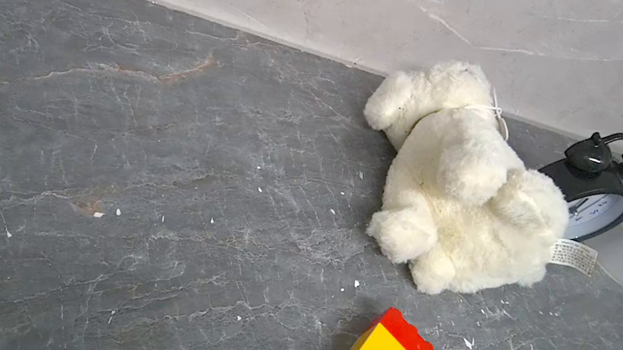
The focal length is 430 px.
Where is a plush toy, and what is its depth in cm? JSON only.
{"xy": [472, 216], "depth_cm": 36.5}
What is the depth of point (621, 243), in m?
0.48
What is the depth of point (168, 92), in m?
0.42
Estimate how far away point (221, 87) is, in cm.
44.7
